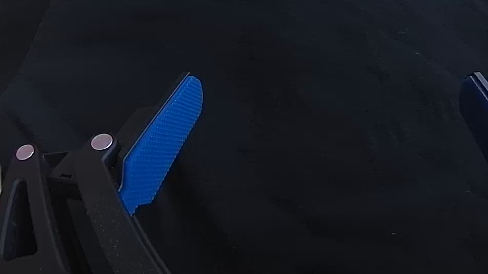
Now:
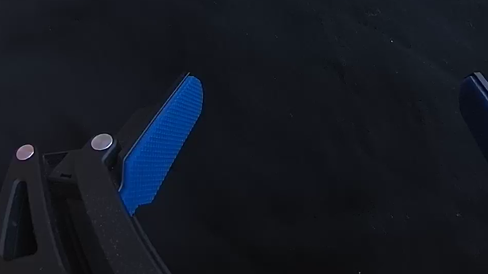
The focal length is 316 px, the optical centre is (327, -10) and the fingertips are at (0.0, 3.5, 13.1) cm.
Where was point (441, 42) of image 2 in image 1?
[456, 57]
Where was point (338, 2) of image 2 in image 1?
[377, 22]
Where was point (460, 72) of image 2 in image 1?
[463, 75]
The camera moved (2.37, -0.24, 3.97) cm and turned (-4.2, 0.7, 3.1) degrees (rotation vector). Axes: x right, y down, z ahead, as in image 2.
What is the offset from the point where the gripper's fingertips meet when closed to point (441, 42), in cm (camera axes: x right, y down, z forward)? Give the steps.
Same point in image 1: (456, 57)
Lens distortion: too large to triangulate
Depth by eye ≈ 14.8 cm
Right of the camera ≈ 5.6 cm
Down from the camera ≈ 2.6 cm
From the fingertips = (right, down, depth) - fingertips = (5.6, 2.6, 14.8) - (0.0, 3.5, 13.1) = (5.6, -0.9, 1.7) cm
Is that point where the fingertips would close? no
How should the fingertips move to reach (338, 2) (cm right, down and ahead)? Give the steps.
Same point in image 1: (377, 22)
Lens distortion: small
With the camera's turn undone = (377, 22) rotated by (4.2, -0.7, -3.1) degrees = (374, -4)
Shift in x = 374 - 338 = 36 px
Pixels from centre = 374 - 327 = 47 px
Depth = (focal length × move right - pixels from centre × move ahead) / shift = (316 × 2.37 - 47 × 3.97) / 36 = (748.92 - 186.59) / 36 = 562.33 / 36 = 15.6 cm
Right of the camera = (x - centre x) × depth / focal length = (338 - 327) × 15.6 / 316 = 0.5 cm
Down from the camera = (y - centre y) × depth / focal length = (2 - (-10)) × 15.6 / 316 = 0.6 cm
From the fingertips = (right, down, depth) - fingertips = (0.5, 0.6, 15.6) - (0.0, 3.5, 13.1) = (0.5, -2.9, 2.5) cm
Is that point where the fingertips would close? no
